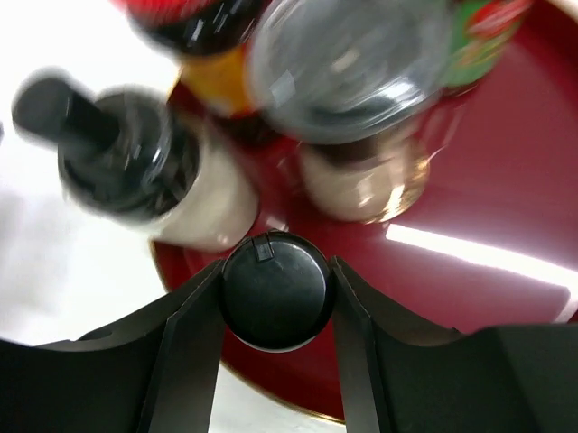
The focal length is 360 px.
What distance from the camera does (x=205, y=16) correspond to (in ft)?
0.449

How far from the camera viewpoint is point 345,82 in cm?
10.2

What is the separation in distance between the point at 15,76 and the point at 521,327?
1.367ft

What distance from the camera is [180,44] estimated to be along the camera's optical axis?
150 mm

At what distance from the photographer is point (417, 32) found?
0.101m

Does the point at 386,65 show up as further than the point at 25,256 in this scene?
No

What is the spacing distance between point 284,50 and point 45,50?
321mm

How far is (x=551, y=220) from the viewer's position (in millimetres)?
208

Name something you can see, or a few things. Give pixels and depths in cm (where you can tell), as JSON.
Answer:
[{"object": "black-capped bottle", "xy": [275, 290], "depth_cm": 12.5}, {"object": "clear-lidded jar", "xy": [352, 81]}]

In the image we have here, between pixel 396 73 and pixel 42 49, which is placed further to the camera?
pixel 42 49

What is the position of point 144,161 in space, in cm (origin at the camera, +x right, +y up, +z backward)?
(-5.5, 2.2, -13.2)

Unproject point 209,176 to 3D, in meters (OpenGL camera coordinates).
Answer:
(-0.037, 0.020, -0.164)

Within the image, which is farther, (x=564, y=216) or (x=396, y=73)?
(x=564, y=216)

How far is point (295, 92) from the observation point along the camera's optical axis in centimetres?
10.5

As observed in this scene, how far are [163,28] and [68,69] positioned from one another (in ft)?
0.739

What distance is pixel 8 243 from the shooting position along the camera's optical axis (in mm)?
281

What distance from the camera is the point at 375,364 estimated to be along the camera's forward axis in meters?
0.065

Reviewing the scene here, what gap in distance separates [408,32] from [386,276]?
15.0cm
